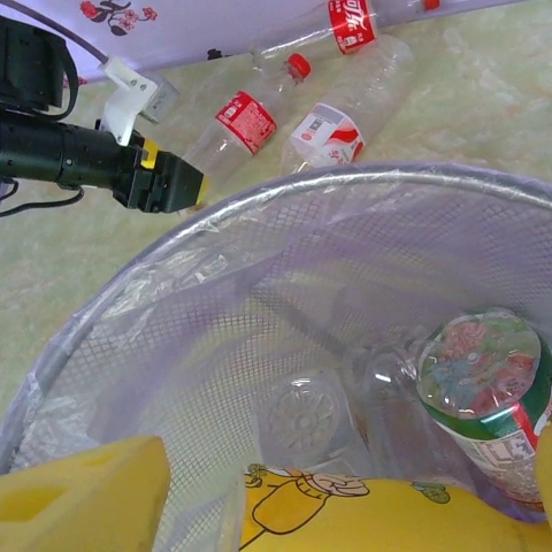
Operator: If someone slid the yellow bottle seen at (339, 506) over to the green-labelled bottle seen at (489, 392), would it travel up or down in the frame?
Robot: Up
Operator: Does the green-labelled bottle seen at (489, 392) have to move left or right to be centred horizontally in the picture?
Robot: Left
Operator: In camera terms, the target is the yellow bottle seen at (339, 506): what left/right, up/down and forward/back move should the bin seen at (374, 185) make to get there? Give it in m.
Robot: Left by 0.012m; down by 0.129m; forward by 0.036m
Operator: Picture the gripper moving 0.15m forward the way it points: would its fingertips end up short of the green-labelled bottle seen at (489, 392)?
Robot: No
